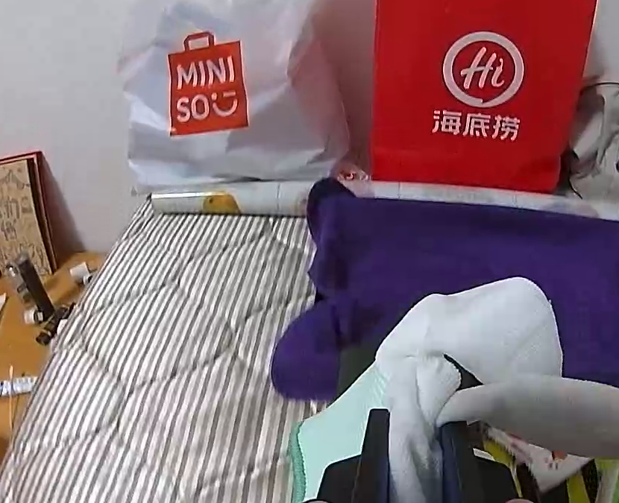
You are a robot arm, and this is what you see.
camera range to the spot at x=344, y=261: 40.7 cm.
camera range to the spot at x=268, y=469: 27.3 cm.
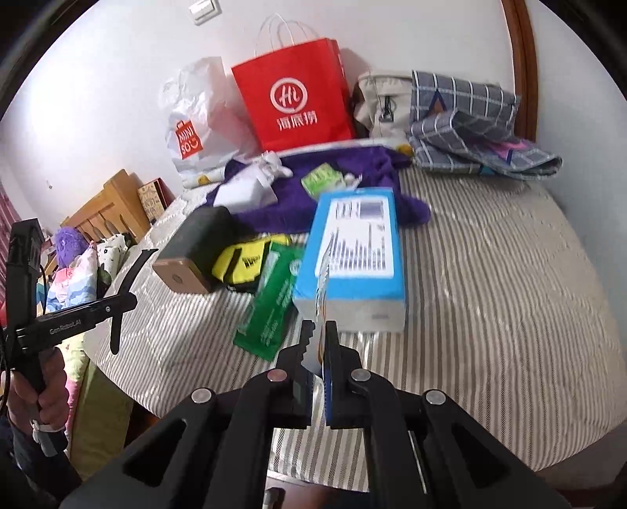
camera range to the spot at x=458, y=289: 22.3 cm.
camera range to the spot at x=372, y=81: 39.1 cm.
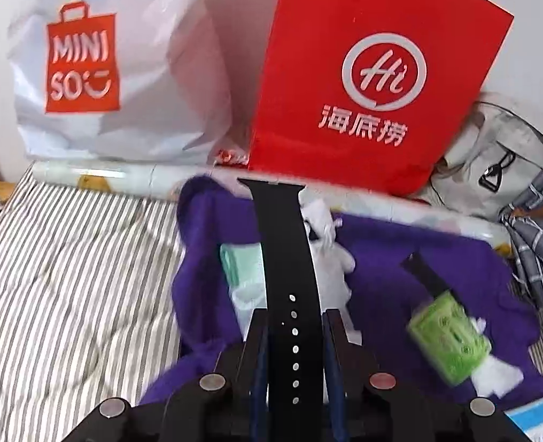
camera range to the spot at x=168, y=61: 23.2 cm.
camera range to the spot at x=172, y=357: 23.4 cm.
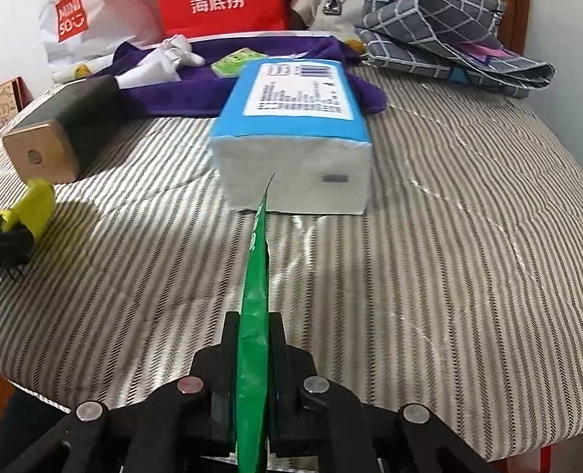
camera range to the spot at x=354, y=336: 15.5 cm.
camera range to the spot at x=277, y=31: 44.1 cm.
